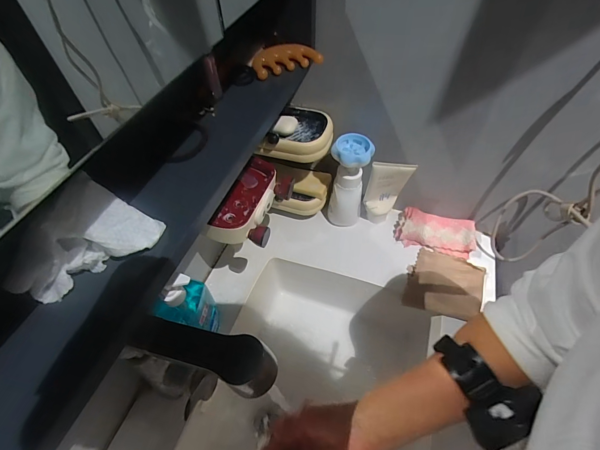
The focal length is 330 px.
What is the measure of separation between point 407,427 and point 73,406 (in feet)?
0.977

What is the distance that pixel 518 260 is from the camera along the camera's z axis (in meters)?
0.607

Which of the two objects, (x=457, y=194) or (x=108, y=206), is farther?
(x=457, y=194)

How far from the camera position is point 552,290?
0.281 metres

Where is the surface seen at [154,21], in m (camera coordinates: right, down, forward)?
(-0.253, -0.353, 0.565)

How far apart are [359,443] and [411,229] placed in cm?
40.7

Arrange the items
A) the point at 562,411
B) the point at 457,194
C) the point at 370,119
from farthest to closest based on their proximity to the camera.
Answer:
the point at 457,194, the point at 370,119, the point at 562,411

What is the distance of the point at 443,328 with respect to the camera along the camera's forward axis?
0.581 m

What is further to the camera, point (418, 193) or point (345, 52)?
point (418, 193)

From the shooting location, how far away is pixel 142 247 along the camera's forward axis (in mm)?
263

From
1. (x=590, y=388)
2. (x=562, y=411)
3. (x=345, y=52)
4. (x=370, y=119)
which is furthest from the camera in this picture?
(x=370, y=119)

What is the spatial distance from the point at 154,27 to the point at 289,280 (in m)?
0.527

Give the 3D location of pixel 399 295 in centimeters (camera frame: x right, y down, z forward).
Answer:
(18.2, 12.8, 59.6)

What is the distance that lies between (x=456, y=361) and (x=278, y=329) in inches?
14.66

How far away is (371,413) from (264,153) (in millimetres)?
417

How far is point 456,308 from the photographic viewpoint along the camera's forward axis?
1.830 feet

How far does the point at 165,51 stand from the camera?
0.613 metres

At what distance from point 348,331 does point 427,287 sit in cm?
17.6

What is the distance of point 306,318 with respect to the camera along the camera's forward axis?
662 millimetres

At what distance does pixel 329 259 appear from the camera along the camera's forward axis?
2.052ft

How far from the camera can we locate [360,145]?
576 mm

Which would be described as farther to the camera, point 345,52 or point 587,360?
point 345,52

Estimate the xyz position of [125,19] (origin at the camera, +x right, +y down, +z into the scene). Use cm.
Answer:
(-32.0, -37.6, 59.5)
